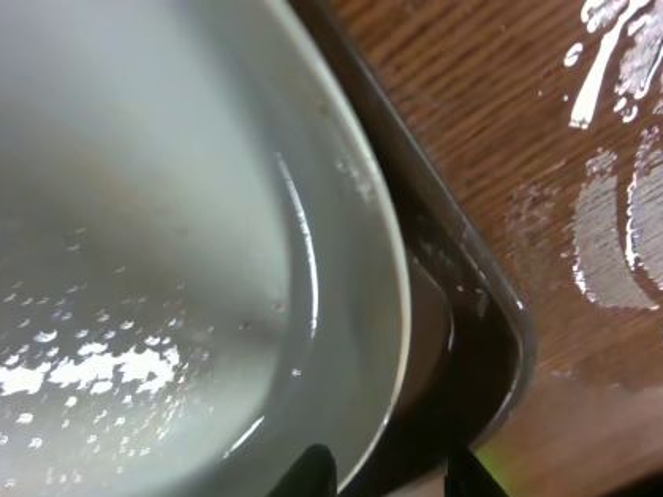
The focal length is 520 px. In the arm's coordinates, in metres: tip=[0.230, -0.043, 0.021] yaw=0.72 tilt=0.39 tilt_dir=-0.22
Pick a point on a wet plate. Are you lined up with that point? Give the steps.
Wet plate: at (92, 238)
Going straight down, the gripper lands at: (370, 412)
Gap right in the image ≈ -0.042 m
Gap up in the image ≈ 0.038 m
Image right, in the arm's axes = (cos(yaw), sin(yaw)) = (cos(0.72), sin(0.72)) = (0.752, 0.659)
Image up, in the arm's axes = (-sin(yaw), cos(yaw)) = (-0.659, 0.752)
Move = gap right × image right + gap up × image up = -0.042 × (0.752, 0.659) + 0.038 × (-0.659, 0.752) = (-0.057, 0.001) m
Target = tip + move = (0.230, -0.043) + (-0.057, 0.001) = (0.173, -0.042) m
Length of the move = √((-0.057)² + 0.001²) = 0.057 m
Lined up (within 0.02 m)? 0.057 ≥ 0.02, so no
